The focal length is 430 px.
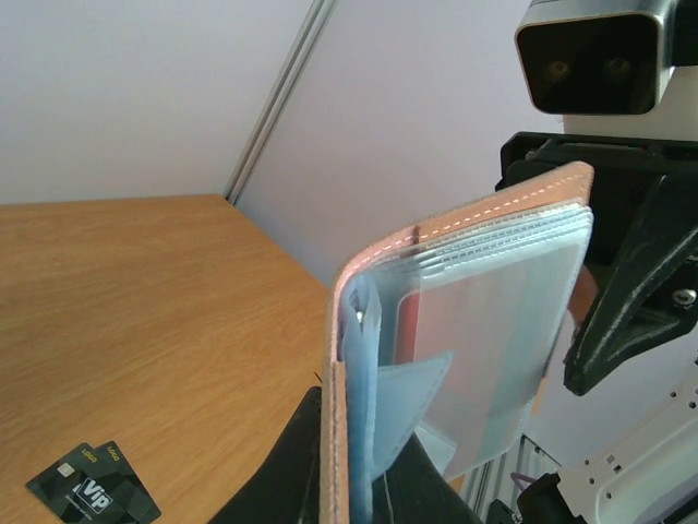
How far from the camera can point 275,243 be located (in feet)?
2.886

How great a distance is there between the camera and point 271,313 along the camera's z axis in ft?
2.246

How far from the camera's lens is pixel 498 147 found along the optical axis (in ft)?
2.318

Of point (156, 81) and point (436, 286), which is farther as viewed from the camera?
point (156, 81)

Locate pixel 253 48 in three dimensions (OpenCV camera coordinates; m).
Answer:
(-0.162, -0.370, 0.748)

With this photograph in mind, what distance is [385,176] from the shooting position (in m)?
0.800

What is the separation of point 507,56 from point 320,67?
0.343 m

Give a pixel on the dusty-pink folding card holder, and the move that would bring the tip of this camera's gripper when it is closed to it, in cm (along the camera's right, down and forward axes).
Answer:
[480, 273], offset (2.9, -3.1, -0.1)

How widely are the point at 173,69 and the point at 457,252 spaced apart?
2.276 ft

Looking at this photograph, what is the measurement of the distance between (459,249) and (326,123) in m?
0.791

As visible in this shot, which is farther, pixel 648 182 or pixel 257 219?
pixel 257 219

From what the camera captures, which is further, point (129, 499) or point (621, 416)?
point (621, 416)

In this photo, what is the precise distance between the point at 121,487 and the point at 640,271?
0.424 meters

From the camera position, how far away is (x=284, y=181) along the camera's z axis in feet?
2.952

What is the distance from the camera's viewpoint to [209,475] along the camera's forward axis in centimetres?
42.2

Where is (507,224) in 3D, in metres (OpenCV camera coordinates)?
(0.036, -0.008, 0.094)

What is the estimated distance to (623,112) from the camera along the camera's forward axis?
0.154 metres

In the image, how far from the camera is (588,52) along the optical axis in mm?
140
